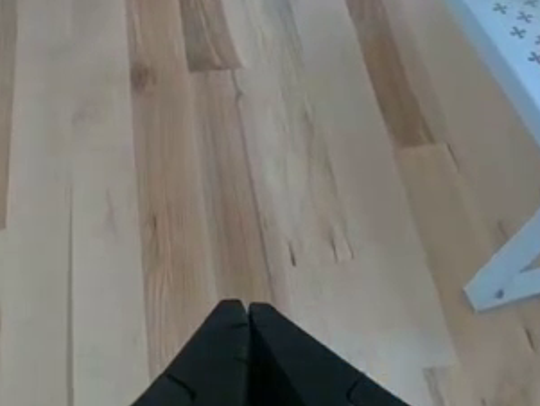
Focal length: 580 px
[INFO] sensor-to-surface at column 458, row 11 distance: 296 mm
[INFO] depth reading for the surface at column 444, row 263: 375 mm
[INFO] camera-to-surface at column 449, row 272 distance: 371 mm
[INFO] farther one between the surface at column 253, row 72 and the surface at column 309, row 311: the surface at column 253, row 72
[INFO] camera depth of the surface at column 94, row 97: 418 mm
